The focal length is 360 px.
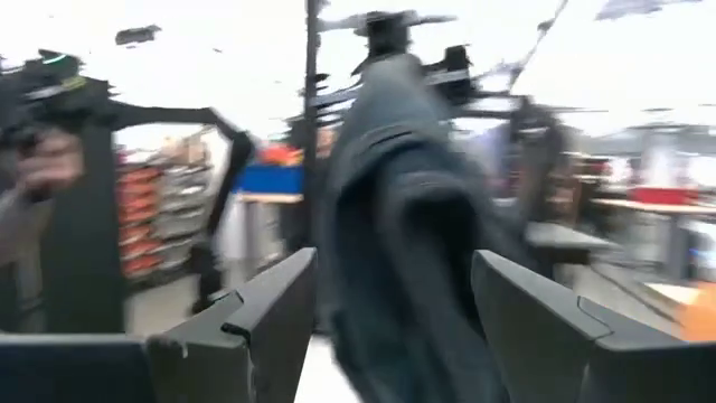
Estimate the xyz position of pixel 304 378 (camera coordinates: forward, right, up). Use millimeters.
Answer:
(583, -88, -284)

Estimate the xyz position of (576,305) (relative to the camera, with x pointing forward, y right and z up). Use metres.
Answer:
(0.070, 0.042, -0.020)

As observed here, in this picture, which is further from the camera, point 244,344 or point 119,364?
point 244,344

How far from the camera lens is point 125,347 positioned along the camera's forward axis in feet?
0.114

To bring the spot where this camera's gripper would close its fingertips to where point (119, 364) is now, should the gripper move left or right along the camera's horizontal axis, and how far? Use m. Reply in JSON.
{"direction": "left", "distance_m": 0.034}

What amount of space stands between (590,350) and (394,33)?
0.434 meters

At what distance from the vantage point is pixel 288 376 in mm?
78

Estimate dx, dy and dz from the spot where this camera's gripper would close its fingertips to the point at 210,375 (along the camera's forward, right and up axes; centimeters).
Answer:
(-6.3, -3.0, -0.4)

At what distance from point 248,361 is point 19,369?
29 mm

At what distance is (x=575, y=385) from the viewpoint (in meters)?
0.062

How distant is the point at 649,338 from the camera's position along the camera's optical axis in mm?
58

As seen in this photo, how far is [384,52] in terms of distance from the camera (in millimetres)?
428

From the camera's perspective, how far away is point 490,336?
9.2cm

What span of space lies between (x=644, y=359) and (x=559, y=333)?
0.055 ft

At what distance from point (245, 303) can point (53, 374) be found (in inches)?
1.41

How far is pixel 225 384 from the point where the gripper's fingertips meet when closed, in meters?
0.066

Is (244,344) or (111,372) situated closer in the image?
(111,372)

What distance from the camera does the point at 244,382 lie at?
0.057m

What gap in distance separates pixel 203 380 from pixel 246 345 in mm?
13

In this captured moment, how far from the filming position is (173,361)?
0.039 m

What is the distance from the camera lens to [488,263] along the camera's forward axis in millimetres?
94

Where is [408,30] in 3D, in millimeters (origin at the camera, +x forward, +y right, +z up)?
(435, 60, 207)
